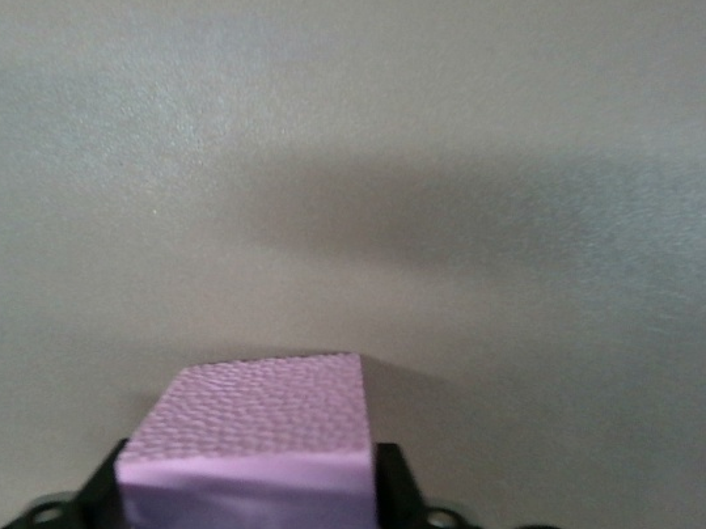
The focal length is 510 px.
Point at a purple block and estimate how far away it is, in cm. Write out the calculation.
Position in the image: (244, 473)
Endpoints: (120, 488), (372, 472)
Span in pixels = √((372 − 120)² + (488 − 472)²) = 253 px
Actual span ≈ 5.8 cm
Distance = focal length × actual span ÷ span in pixels = 510 × 5.8 ÷ 253 = 11.7 cm
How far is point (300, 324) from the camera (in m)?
0.167
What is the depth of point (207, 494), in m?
0.114
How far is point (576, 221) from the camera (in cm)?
15.3
